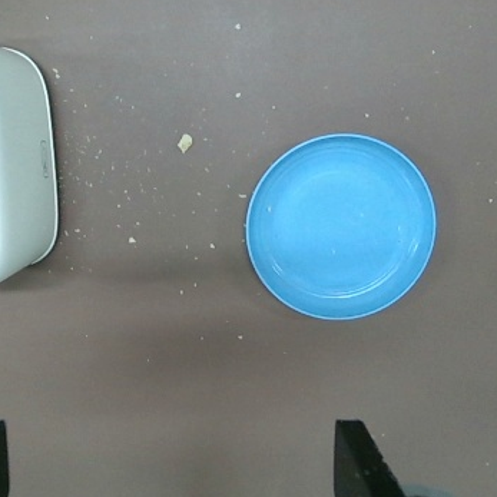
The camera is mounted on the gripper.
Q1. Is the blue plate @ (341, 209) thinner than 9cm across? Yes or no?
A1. No.

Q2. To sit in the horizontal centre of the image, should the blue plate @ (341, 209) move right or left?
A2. Left.

